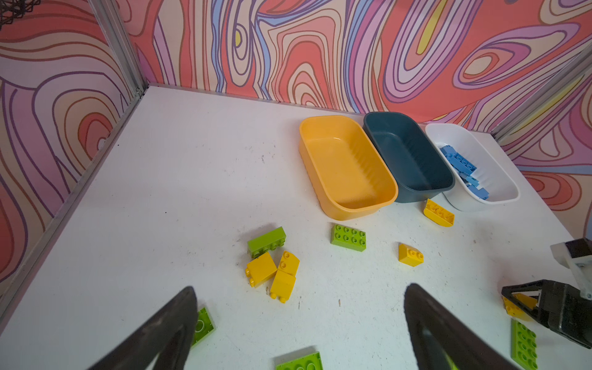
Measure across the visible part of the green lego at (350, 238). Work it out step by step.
Physical size ≈ 6.6 cm
Edges: (332, 233), (365, 242)
Apparent size = sqrt((365 - 332)^2 + (242 - 233)^2) = 34 px
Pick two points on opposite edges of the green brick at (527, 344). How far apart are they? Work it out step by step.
Physical size ≈ 4.2 cm
Edges: (511, 344), (536, 344)
Apparent size = 536 - 511 = 25 px
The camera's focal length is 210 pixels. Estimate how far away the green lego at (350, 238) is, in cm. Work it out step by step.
Distance = focal length * physical size / apparent size = 210 * 6.6 / 34 = 40.8 cm
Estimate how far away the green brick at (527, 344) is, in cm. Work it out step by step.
Distance = focal length * physical size / apparent size = 210 * 4.2 / 25 = 35.3 cm
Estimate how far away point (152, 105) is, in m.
0.52
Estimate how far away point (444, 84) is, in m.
0.63
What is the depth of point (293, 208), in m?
0.43
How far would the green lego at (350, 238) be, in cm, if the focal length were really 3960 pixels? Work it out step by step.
Distance = focal length * physical size / apparent size = 3960 * 6.6 / 34 = 768.7 cm
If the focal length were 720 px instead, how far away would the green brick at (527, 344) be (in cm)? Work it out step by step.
Distance = focal length * physical size / apparent size = 720 * 4.2 / 25 = 121.0 cm
